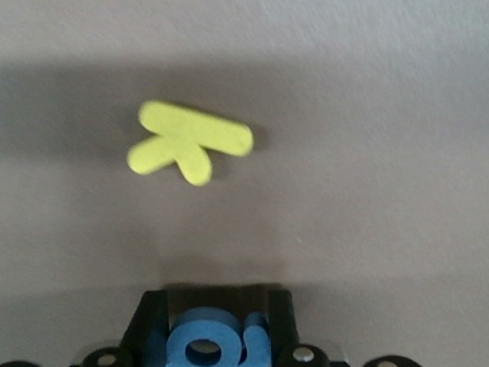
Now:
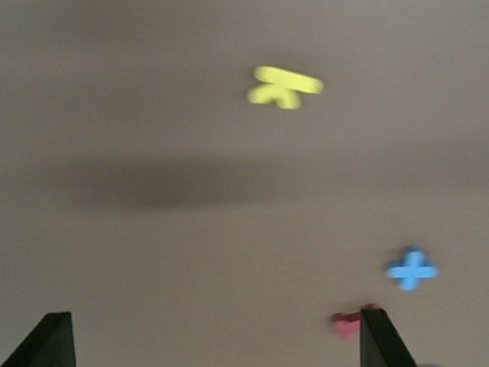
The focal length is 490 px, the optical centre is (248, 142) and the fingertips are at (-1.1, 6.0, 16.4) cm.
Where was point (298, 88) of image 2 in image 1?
[213, 146]
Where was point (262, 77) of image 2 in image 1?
[153, 123]
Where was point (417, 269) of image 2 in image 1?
out of view
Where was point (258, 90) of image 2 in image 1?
[146, 148]
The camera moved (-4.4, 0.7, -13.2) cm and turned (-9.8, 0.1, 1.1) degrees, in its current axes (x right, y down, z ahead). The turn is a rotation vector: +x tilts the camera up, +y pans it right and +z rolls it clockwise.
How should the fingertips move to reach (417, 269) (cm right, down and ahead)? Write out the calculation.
Match in image 1: out of view, so can't triangulate
Estimated depth ≈ 31.4 cm
Right of the camera = (x - centre x) · depth / focal length = (417 - 248) · 31.4 / 490 = 10.8 cm
Down from the camera = (y - centre y) · depth / focal length = (269 - 142) · 31.4 / 490 = 8.1 cm
From the fingertips = (right, down, depth) - fingertips = (10.8, 8.1, 31.4) - (-1.1, 6.0, 16.4) = (11.9, 2.1, 15.0) cm
Between the fingers? no
